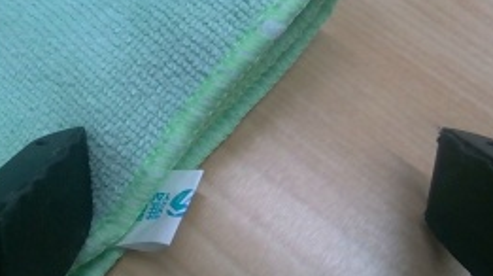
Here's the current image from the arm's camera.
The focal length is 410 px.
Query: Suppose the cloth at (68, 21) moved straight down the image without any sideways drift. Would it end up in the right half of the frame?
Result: No.
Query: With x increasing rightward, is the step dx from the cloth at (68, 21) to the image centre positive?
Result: Yes.
